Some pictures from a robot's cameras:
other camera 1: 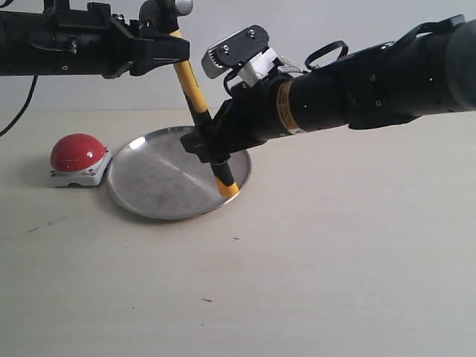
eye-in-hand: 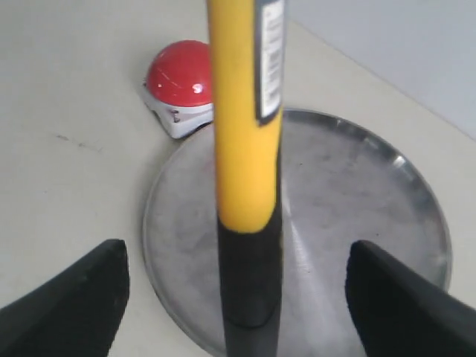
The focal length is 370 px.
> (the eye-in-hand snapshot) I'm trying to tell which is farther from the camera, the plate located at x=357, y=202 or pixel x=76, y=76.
pixel x=76, y=76
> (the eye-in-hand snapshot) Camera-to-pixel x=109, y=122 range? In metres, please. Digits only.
0.422
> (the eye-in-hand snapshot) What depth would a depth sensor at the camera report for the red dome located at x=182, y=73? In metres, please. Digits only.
0.382
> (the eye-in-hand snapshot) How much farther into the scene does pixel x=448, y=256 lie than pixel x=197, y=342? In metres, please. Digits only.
0.053
